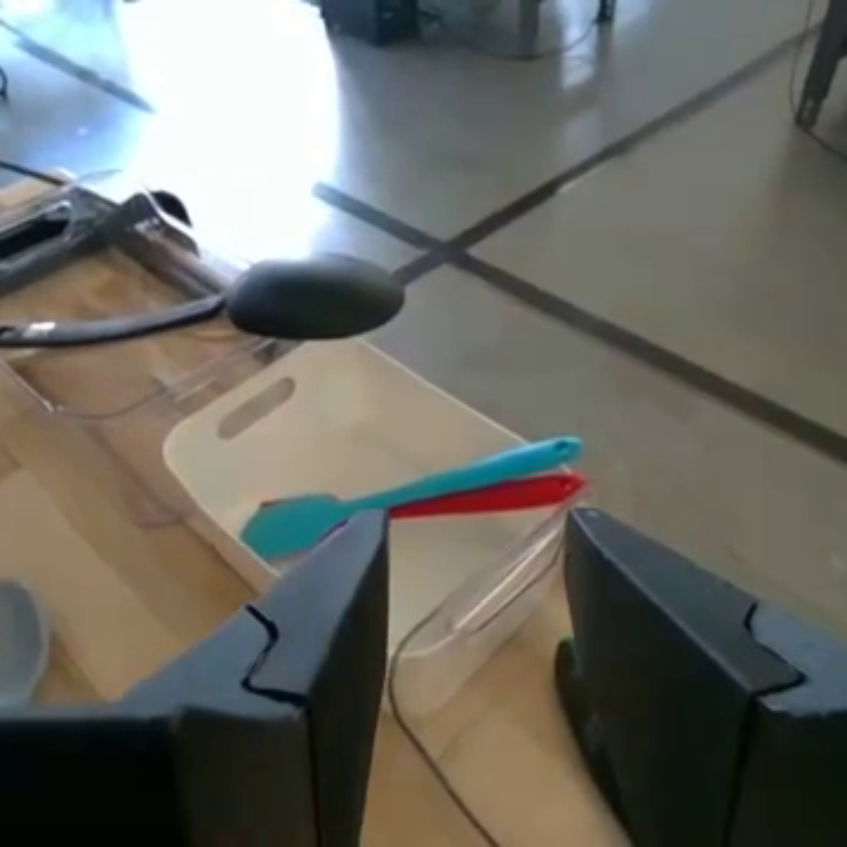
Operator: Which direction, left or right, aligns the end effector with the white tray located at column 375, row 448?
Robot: left
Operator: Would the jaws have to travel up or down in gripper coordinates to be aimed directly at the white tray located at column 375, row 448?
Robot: down
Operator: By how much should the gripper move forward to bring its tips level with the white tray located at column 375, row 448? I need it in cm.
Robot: 36.2
